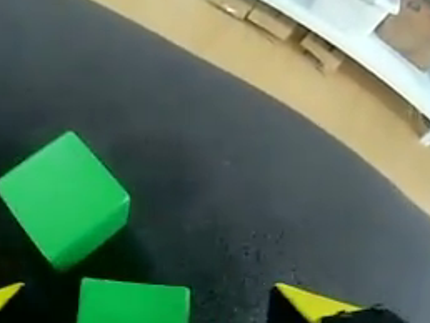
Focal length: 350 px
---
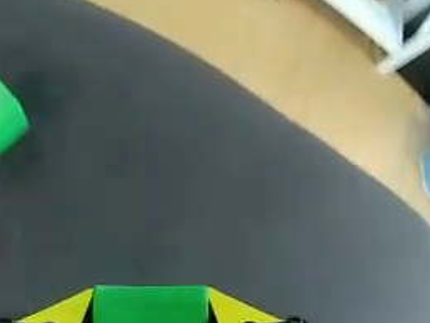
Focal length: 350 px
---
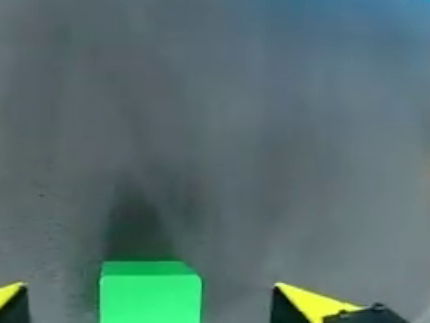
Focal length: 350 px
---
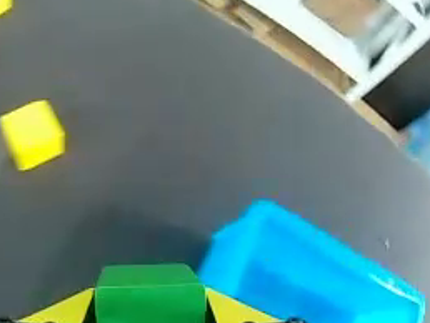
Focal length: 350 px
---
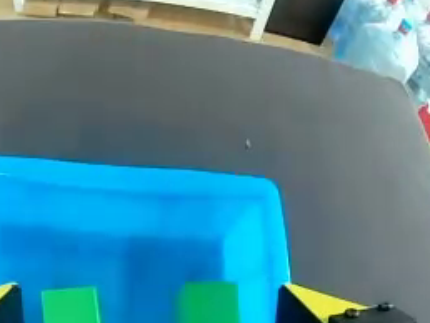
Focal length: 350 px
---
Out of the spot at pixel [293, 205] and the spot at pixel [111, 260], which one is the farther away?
spot at pixel [293, 205]

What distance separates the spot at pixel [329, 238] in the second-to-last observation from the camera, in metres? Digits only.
0.202

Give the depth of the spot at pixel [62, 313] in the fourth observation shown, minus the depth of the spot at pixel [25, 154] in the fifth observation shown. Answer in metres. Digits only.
-0.146

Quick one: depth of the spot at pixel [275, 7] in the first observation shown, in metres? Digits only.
1.169

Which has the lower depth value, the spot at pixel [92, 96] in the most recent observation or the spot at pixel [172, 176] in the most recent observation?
spot at pixel [172, 176] in the most recent observation

